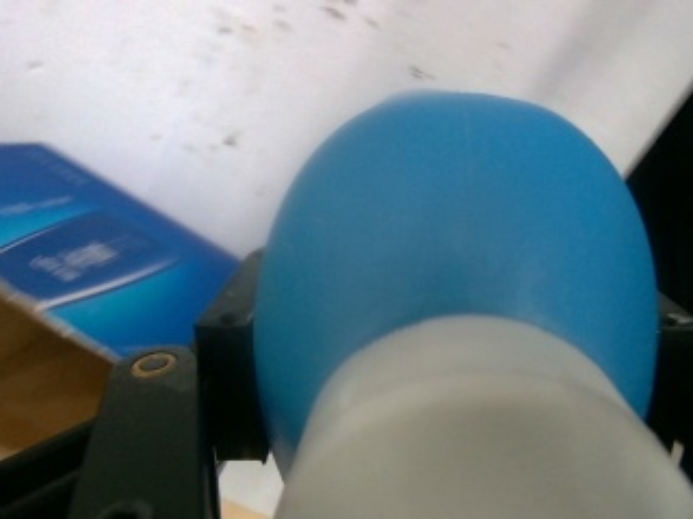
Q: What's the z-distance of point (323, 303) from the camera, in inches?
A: 3.2 in
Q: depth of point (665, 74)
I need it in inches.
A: 11.7 in
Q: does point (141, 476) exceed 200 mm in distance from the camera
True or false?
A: False
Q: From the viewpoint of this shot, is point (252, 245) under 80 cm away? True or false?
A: True
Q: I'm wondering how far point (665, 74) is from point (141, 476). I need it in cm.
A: 36.9 cm
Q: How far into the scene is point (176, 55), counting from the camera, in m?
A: 0.343 m
